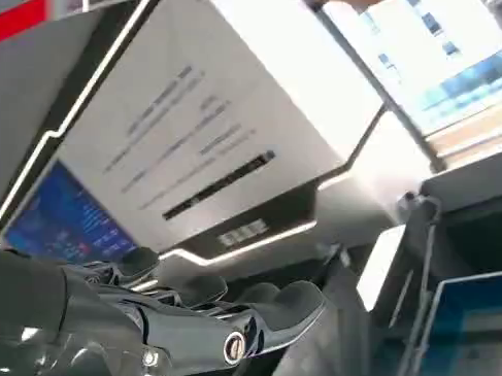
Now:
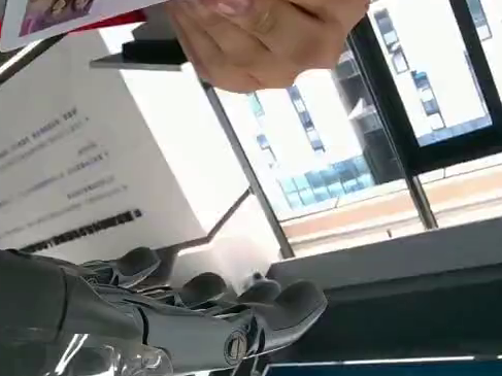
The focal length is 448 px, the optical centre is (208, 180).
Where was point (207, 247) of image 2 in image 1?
[349, 175]
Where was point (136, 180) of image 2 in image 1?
[262, 123]
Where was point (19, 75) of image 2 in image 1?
[130, 48]
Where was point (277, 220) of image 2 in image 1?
[421, 136]
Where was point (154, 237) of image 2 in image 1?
[289, 176]
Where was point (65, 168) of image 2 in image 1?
[192, 126]
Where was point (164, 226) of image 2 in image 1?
[298, 162]
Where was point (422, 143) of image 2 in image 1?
out of view
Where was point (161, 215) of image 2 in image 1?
[294, 152]
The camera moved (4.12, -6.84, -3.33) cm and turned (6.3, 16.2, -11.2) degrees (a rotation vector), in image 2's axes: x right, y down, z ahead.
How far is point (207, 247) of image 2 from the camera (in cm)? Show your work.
Match in image 1: (349, 175)
Lens distortion: small
Corrected for the turn = (349, 175) rotated by (-6.3, -16.2, 11.2) degrees = (213, 238)
Shift in y = 238 - 247 = -9 px, too small to triangulate
Depth ≈ 343.7 cm
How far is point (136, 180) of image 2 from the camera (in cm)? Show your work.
Match in image 1: (262, 123)
Lens distortion: small
Corrected for the turn = (262, 123) rotated by (-6.3, -16.2, 11.2) degrees = (140, 172)
Shift in y = 172 - 180 = -8 px, too small to triangulate
Depth ≈ 351.4 cm
